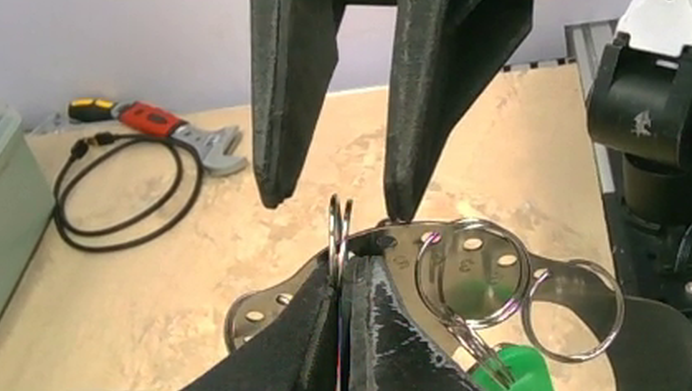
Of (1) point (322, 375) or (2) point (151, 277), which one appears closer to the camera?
(1) point (322, 375)

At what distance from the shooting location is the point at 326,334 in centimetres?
10.6

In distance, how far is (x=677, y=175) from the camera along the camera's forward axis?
46.1 centimetres

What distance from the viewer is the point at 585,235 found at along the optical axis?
55.0 centimetres

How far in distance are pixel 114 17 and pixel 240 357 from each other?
822 mm

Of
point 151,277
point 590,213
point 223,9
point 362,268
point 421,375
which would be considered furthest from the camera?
point 223,9

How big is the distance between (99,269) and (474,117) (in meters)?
0.38

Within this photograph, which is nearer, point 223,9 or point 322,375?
point 322,375

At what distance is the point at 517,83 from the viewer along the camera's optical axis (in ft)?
2.37

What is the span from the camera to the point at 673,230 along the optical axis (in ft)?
1.62

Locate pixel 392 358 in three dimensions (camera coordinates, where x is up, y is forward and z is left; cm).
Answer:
(-2.1, 9.4, -0.6)

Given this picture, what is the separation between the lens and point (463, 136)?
0.68 m

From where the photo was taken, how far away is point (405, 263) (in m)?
0.14

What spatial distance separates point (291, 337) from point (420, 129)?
0.05 metres

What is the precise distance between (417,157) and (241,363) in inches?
2.24

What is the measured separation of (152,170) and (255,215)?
16.6 cm

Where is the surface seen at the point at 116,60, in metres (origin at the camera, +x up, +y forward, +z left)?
(0.168, 0.885, 0.282)

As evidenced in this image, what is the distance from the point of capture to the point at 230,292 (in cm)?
60.7

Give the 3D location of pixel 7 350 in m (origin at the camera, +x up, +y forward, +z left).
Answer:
(-0.131, 0.627, 0.286)

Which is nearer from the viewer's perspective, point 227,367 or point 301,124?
point 227,367

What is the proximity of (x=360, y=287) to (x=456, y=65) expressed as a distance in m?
0.06

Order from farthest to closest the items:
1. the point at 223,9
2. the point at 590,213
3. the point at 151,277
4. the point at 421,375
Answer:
the point at 223,9
the point at 151,277
the point at 590,213
the point at 421,375

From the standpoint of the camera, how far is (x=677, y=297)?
0.47 m
